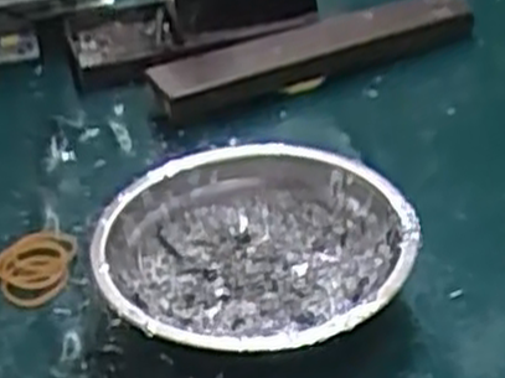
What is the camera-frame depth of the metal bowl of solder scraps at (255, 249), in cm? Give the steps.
Edges: (89, 247), (420, 247)
Physical span across the view ≈ 13.8 cm
Span in the image = 420 − 89 = 331 px
Focal length ≈ 970 px
Depth = focal length × physical span ÷ span in the image = 970 × 13.8 ÷ 331 = 40.4 cm
